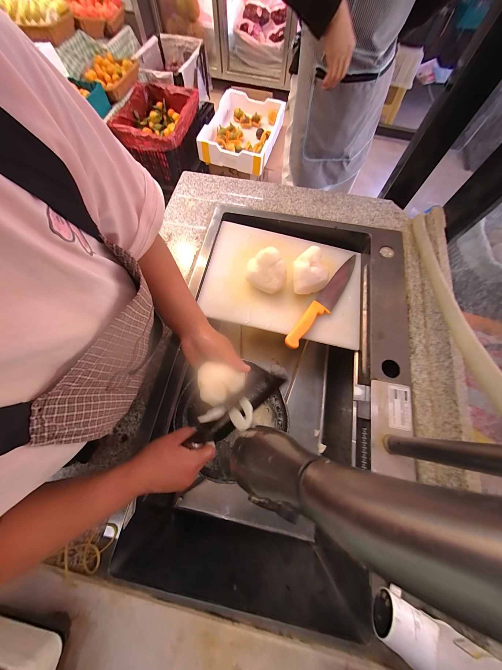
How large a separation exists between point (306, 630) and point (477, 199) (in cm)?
73.8

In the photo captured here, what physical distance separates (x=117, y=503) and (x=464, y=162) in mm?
2093

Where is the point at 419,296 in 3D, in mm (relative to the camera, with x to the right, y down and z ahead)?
(352, -81, 464)

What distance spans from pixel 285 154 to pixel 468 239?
2.319 ft

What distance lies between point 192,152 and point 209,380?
155.8cm

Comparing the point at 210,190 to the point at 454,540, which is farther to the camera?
the point at 210,190

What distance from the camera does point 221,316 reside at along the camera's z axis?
19.04 inches

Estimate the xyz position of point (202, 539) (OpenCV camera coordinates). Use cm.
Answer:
(-9.7, 40.7, 44.3)

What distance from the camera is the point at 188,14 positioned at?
158.1 cm

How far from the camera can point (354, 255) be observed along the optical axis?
0.56 meters

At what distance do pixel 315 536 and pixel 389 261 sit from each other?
0.65 m

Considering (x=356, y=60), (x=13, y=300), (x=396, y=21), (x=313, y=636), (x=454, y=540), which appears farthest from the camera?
(x=356, y=60)

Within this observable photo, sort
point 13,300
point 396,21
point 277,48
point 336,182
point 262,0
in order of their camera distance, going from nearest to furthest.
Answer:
point 13,300 < point 396,21 < point 336,182 < point 262,0 < point 277,48

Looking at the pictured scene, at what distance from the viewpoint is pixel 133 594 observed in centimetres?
29.7

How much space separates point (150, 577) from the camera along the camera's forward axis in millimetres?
325

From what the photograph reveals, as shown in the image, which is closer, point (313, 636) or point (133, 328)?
point (133, 328)

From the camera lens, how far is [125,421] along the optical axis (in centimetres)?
38.6

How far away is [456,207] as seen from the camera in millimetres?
446

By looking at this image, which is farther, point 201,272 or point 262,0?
point 262,0

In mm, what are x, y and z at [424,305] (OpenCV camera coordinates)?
(356, -61, 454)

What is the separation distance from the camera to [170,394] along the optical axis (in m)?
0.46

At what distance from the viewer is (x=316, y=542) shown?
19.44 inches

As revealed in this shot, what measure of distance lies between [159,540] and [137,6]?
2722 mm
